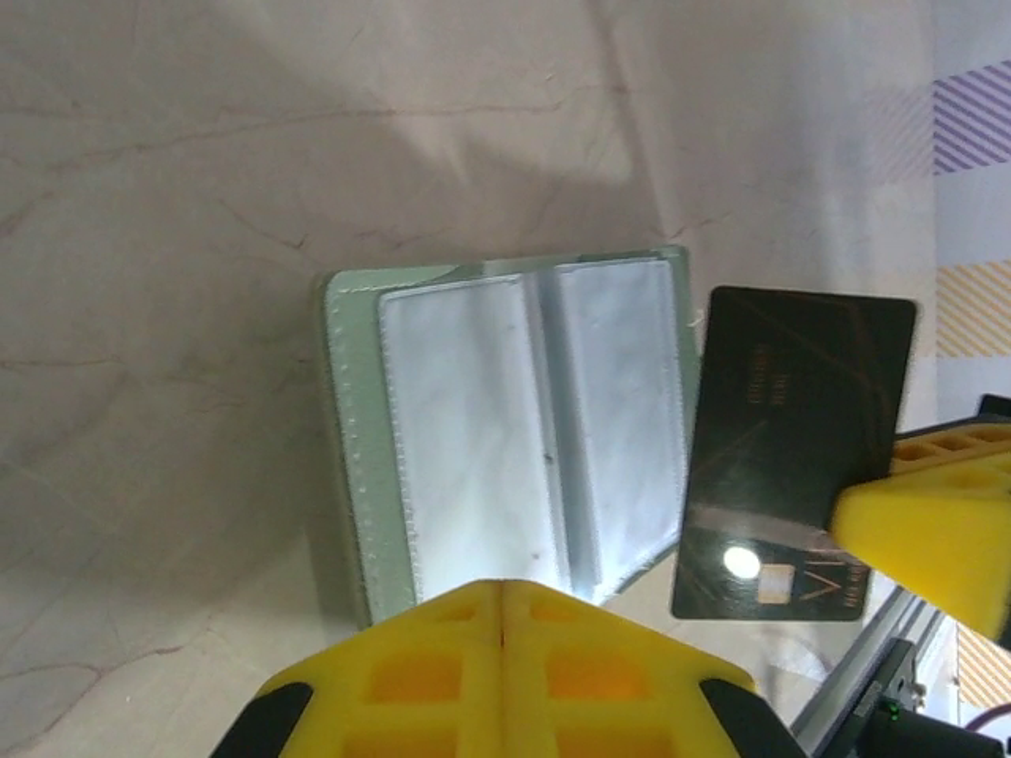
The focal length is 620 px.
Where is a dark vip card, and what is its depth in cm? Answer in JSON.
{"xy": [801, 367], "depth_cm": 15.3}
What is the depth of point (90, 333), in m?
0.098
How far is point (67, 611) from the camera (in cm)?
9.6
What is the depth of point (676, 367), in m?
0.212
